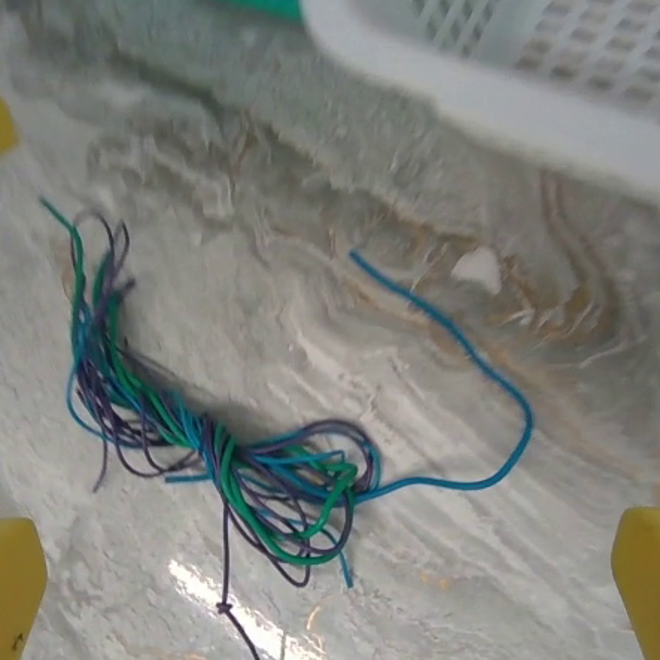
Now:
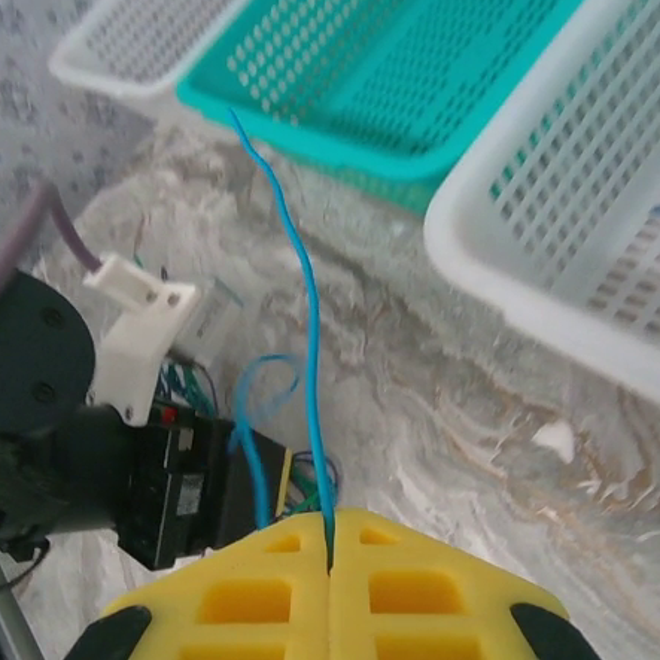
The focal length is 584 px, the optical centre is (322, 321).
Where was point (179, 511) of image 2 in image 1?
moved
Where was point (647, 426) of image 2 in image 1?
[578, 239]
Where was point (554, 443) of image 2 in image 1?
[477, 274]
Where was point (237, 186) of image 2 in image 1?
[21, 3]
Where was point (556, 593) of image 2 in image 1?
[499, 440]
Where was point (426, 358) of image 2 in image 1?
[311, 197]
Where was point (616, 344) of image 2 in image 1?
[596, 123]
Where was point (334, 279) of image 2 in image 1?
[177, 113]
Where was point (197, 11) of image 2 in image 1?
out of view
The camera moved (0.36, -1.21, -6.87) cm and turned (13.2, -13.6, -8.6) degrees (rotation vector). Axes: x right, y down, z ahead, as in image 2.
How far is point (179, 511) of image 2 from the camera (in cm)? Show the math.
Match in image 1: it moved, so can't triangulate
Depth ≈ 25.2 cm
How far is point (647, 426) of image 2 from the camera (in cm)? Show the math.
Match in image 1: (578, 239)
Lens distortion: small
With the camera's turn undone = (578, 239) rotated by (-13.2, 13.6, 8.6) degrees = (768, 429)
Disparity in x = 768 − 647 = 121 px
Pixels from centre = 768 − 322 = 446 px
Depth = (focal length × move right − pixels from centre × move ahead) ÷ disparity = (584 × 0.36 − 446 × (-6.87)) ÷ 121 = (210.24 − (-3064.02)) ÷ 121 = 3274.26 ÷ 121 = 27.1 cm
